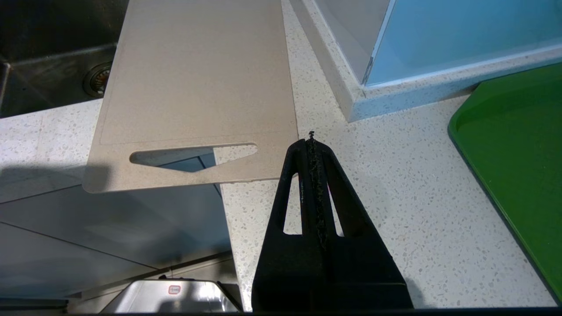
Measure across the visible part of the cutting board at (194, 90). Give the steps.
True size ≈ 24.5 cm
Opposite edges: (104, 97), (291, 83)
Size in pixels = √((291 - 104)² + (97 - 83)²) = 188 px
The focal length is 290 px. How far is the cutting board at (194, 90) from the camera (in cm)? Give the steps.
Depth = focal length × true size / size in pixels = 290 × 24.5 / 188 = 37.8 cm
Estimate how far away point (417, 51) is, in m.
0.29
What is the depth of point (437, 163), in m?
0.33
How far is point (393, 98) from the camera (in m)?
0.33
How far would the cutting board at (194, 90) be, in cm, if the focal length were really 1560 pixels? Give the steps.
Depth = focal length × true size / size in pixels = 1560 × 24.5 / 188 = 203.3 cm
